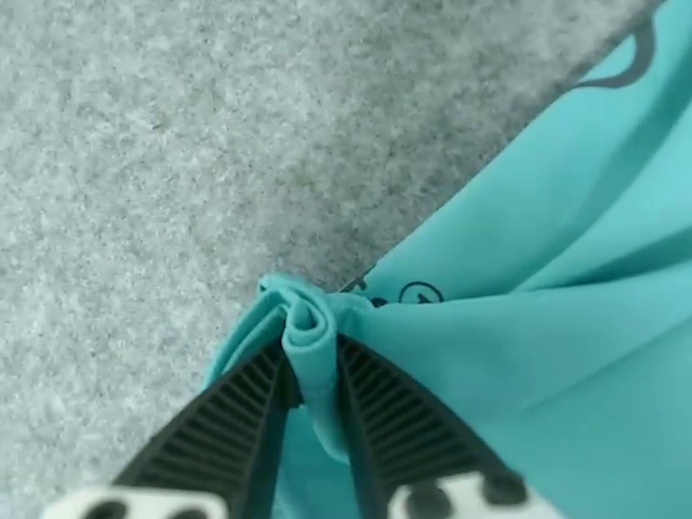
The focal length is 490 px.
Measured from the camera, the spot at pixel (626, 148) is 110 mm away.
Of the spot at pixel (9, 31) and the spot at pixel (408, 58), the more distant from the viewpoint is the spot at pixel (9, 31).
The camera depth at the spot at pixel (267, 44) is 144 mm.
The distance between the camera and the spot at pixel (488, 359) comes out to 119 mm.
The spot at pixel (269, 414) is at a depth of 101 mm.
